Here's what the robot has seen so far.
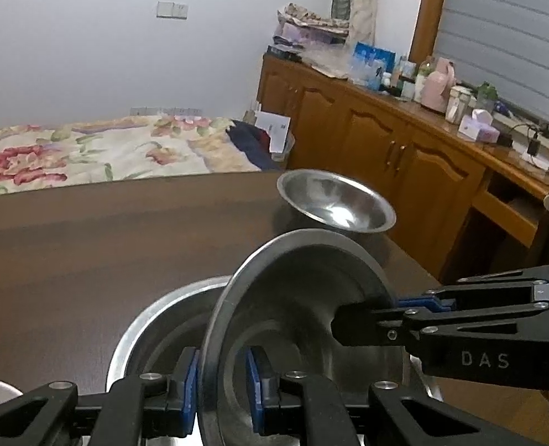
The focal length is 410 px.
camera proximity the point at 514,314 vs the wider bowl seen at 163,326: the point at 514,314
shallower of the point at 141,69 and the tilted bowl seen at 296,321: the tilted bowl seen at 296,321
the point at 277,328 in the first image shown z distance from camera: 201 millimetres
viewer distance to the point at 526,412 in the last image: 278 millimetres
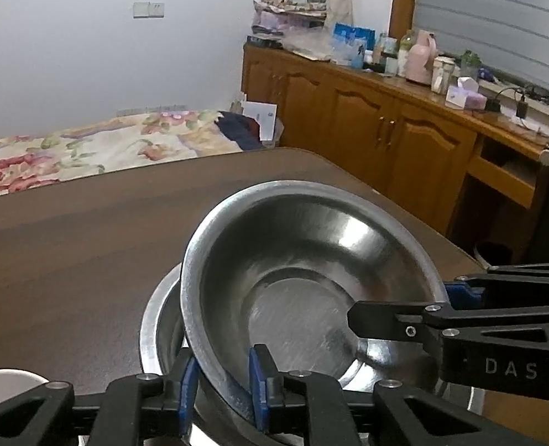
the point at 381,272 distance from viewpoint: 218 millimetres
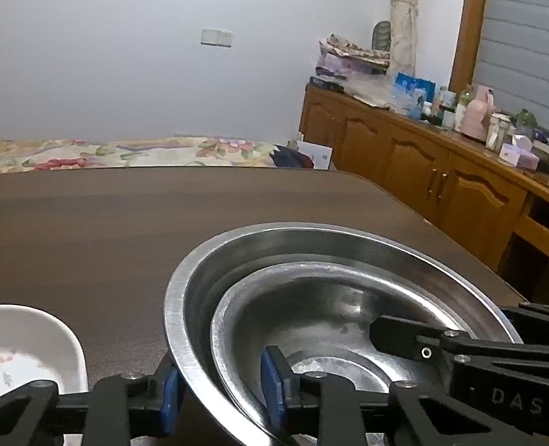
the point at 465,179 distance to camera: 1428 millimetres
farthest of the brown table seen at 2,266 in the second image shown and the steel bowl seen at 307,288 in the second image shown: the brown table
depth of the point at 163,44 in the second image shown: 2101 millimetres
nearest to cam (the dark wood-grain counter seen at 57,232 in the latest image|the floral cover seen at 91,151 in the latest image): the dark wood-grain counter
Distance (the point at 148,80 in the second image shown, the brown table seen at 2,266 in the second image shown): 2107 millimetres
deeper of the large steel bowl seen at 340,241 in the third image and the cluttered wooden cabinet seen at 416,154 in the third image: the cluttered wooden cabinet
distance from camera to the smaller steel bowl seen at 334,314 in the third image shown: 217 millimetres
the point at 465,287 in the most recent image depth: 212 millimetres
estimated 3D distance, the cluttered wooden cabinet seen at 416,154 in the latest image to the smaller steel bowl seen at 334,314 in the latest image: 1597 millimetres
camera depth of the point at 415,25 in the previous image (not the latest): 1876 millimetres
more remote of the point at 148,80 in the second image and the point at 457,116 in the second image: the point at 148,80 in the second image
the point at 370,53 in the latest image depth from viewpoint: 2189 millimetres
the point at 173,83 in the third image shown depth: 2135 millimetres
